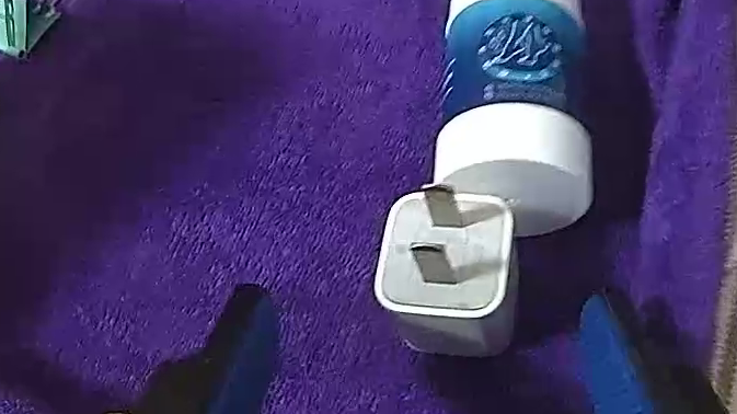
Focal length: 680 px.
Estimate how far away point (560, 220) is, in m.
0.154
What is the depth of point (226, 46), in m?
0.222
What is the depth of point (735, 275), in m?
0.153
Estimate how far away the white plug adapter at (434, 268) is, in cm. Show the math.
True span ≈ 2.8 cm
Opposite edges: (378, 264), (516, 276)
Span in the image = √((516 - 378)² + (276 - 264)²) = 139 px
Distance = focal length · true span / span in the image = 680 · 2.8 / 139 = 13.7 cm
